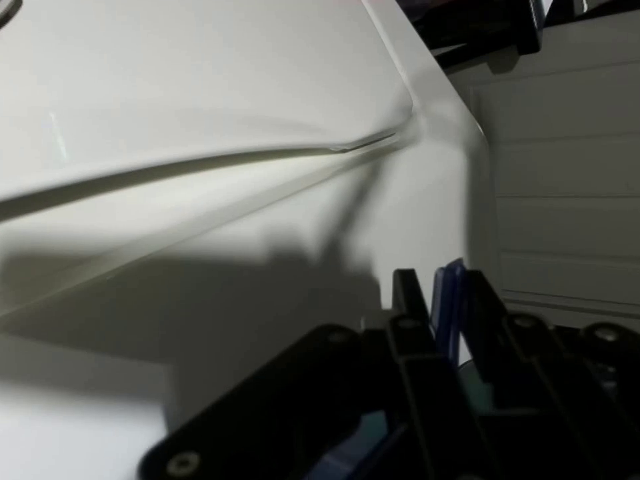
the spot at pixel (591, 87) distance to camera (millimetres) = 1325
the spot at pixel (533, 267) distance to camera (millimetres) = 1585
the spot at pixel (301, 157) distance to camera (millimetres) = 260
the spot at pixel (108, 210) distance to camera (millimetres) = 192
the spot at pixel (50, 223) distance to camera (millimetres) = 177
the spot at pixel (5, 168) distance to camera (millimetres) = 160
